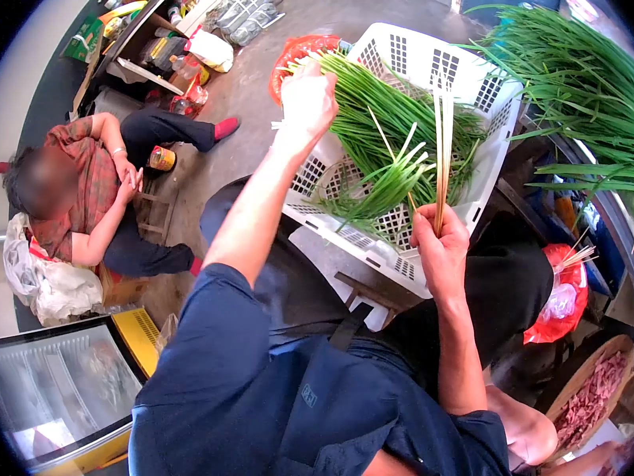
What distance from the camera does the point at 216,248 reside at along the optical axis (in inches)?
11.46

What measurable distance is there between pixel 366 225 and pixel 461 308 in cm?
30.6

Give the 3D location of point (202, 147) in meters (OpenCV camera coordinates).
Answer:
(-0.490, -0.390, 0.907)

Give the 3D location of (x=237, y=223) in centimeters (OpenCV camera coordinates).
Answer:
(-9.9, -1.8, 29.4)

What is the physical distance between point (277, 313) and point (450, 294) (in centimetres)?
27.0

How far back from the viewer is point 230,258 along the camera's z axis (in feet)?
0.938

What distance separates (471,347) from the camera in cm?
25.2

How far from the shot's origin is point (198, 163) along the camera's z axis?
1008 millimetres

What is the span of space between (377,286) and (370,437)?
62.4 centimetres

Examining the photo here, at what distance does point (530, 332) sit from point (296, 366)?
0.597 m

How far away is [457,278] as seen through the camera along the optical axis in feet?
0.828

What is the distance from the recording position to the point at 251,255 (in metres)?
0.305

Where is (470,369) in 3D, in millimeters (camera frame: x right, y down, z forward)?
(212, 182, 251)

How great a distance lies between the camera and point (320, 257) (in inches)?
33.20

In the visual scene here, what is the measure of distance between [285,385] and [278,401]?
28 millimetres

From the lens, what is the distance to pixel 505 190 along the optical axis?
515mm

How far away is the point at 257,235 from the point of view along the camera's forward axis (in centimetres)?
30.6
